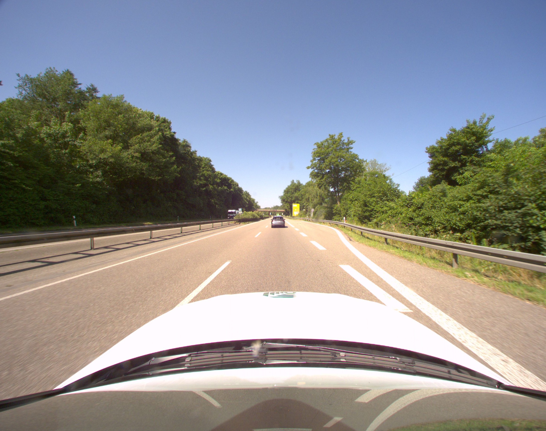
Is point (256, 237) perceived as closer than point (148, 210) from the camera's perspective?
Yes

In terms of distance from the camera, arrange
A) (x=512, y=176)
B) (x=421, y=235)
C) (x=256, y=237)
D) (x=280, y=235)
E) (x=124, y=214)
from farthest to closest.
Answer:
1. (x=124, y=214)
2. (x=280, y=235)
3. (x=256, y=237)
4. (x=421, y=235)
5. (x=512, y=176)

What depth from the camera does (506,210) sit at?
589 centimetres

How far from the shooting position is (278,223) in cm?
2389

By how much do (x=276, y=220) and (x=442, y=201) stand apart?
54.9 ft

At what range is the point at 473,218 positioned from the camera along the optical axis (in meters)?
7.19

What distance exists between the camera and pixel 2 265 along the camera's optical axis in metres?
5.97

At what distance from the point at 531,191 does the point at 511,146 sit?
1076 inches

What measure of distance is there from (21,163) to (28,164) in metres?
0.40

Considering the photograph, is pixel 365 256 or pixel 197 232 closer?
pixel 365 256

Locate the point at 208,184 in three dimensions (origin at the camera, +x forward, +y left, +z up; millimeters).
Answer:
(70442, 23419, 10132)

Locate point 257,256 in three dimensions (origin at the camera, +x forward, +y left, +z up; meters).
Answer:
(7.79, 0.75, -1.57)

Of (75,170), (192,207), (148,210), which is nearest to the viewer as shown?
(75,170)

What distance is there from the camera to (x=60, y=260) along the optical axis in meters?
6.94

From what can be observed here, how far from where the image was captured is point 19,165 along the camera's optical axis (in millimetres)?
19569

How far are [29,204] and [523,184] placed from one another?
3204cm

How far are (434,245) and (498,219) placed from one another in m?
1.80

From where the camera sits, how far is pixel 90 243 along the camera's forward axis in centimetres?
978

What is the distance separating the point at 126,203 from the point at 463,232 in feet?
129

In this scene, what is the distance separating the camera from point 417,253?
7.45 m

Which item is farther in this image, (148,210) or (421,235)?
(148,210)

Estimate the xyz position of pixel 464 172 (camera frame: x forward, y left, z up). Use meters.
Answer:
(21.79, -20.03, 4.39)

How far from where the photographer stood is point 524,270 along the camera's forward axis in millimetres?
4697
